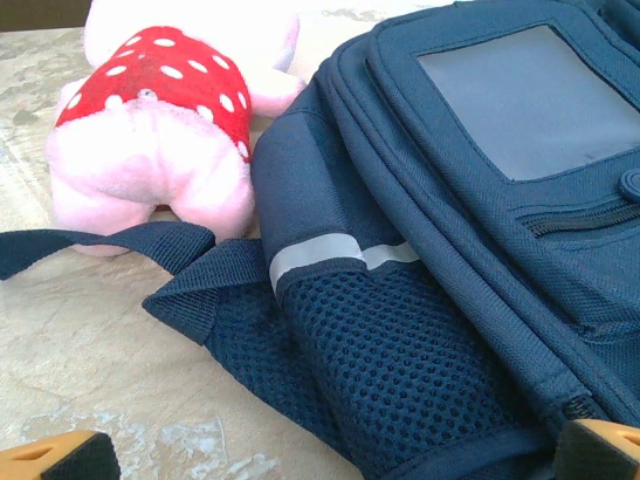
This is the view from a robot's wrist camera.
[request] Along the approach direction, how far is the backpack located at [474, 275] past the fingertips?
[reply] 0.057 metres
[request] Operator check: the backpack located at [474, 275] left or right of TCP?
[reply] right
